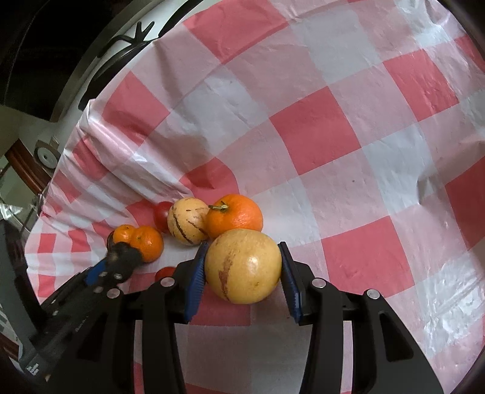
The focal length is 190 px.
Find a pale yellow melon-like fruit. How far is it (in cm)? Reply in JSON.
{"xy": [243, 266], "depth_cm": 8.8}
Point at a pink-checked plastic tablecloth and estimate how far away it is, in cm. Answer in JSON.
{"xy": [315, 136], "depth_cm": 12.9}
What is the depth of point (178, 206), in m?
0.16
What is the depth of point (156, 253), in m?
0.19
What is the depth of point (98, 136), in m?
0.13
